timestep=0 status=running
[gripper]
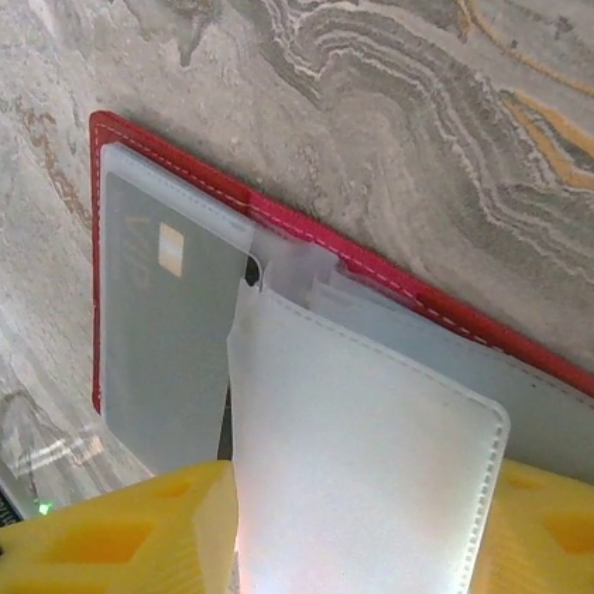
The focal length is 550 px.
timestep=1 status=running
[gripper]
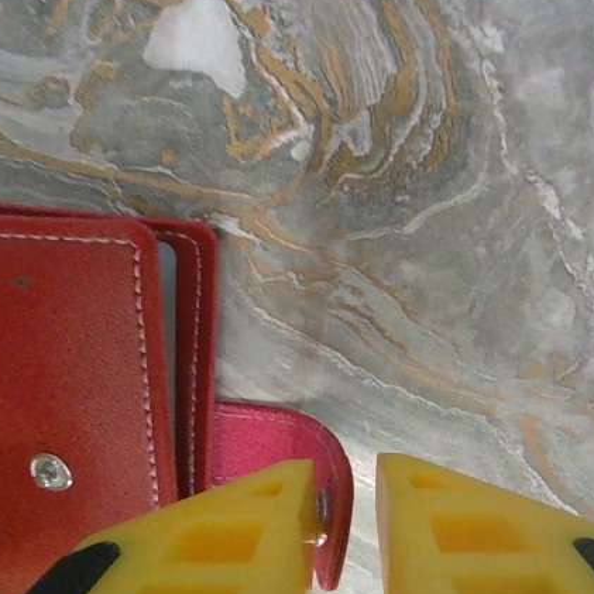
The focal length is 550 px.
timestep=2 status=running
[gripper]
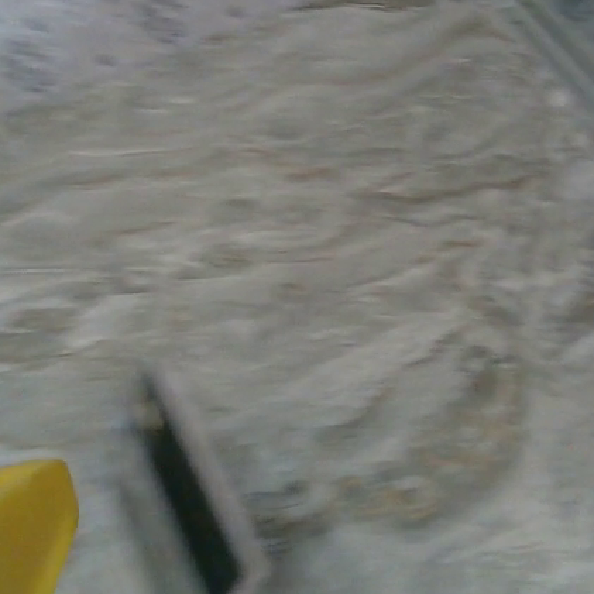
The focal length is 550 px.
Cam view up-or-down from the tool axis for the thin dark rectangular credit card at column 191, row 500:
down
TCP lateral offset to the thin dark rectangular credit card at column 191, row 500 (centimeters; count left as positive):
5.1
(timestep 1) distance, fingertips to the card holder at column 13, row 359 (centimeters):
6.6
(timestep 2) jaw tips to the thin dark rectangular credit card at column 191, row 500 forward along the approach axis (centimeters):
6.6
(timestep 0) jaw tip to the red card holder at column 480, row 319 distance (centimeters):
3.6
